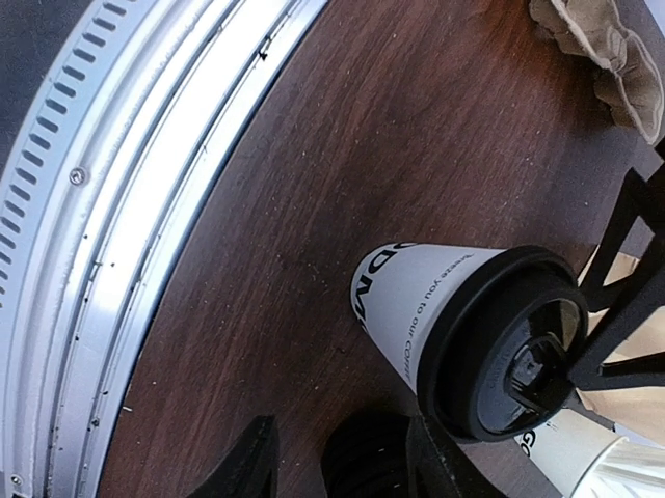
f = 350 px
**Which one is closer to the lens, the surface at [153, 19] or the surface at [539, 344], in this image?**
surface at [539, 344]

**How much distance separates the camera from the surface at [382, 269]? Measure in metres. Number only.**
0.183

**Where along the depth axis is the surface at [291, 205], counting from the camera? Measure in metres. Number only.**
0.204

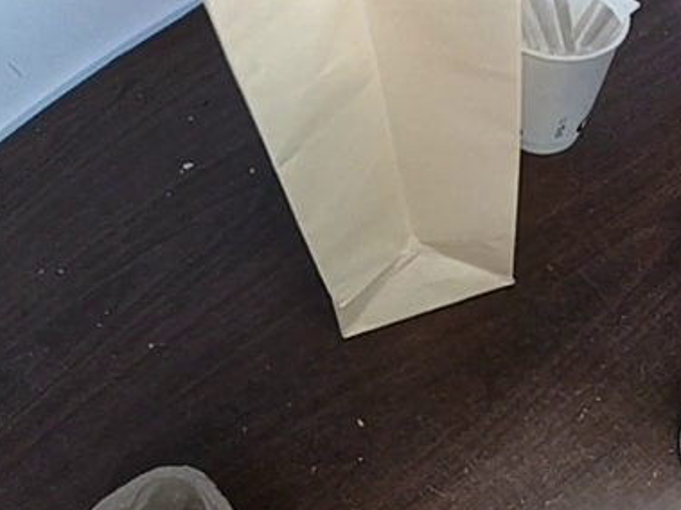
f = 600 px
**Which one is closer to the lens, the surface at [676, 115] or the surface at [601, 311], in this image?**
surface at [601, 311]

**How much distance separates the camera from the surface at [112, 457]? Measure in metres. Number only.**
0.364

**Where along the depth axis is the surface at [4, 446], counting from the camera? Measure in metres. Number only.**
0.383

